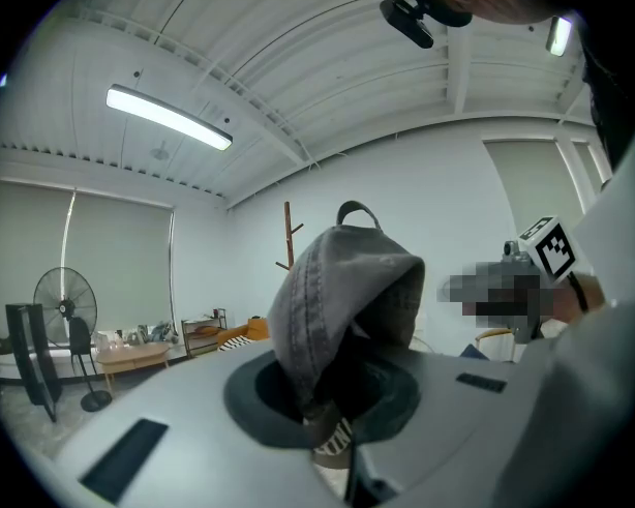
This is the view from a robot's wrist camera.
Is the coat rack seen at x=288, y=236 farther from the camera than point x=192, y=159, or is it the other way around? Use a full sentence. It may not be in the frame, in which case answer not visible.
Between the coat rack seen at x=288, y=236 and point x=192, y=159, the object deeper in the scene is point x=192, y=159.
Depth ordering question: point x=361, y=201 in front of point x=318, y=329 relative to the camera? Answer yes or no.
no
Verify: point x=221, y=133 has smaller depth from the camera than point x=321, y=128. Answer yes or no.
yes
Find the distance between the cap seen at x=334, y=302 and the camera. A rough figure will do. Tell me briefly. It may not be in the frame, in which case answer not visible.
The depth of the cap seen at x=334, y=302 is 7 centimeters.
